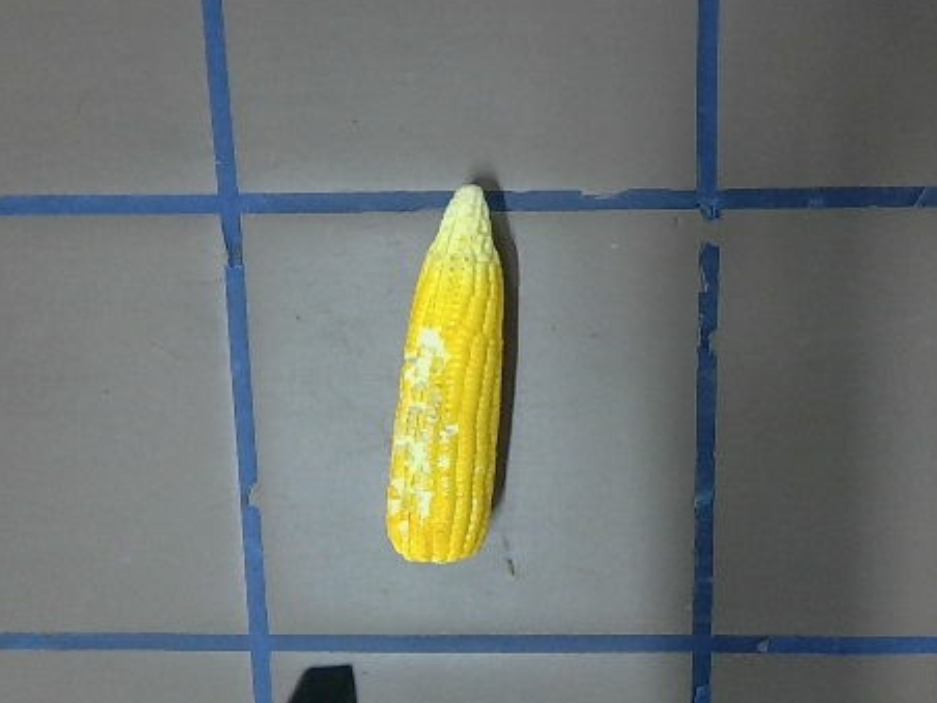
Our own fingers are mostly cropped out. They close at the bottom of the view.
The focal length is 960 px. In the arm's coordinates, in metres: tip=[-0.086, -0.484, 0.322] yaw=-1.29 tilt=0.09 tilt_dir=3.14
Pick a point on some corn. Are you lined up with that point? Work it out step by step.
Corn: at (448, 409)
Where the gripper would land: (609, 325)
Offset right in the image ≈ -0.078 m
Offset up in the image ≈ -0.035 m
Image right, in the arm's axes = (cos(yaw), sin(yaw)) = (cos(-1.29), sin(-1.29)) = (0.277, -0.961)
Image up, in the arm's axes = (-sin(yaw), cos(yaw)) = (0.961, 0.277)
Move = offset right × image right + offset up × image up = -0.078 × (0.277, -0.961) + (-0.035) × (0.961, 0.277) = (-0.055, 0.065) m
Target = tip + move = (-0.086, -0.484) + (-0.055, 0.065) = (-0.141, -0.419) m
Distance to move = √((-0.055)² + 0.065²) = 0.085 m
Lined up (within 0.02 m)? 0.085 ≥ 0.02, so no
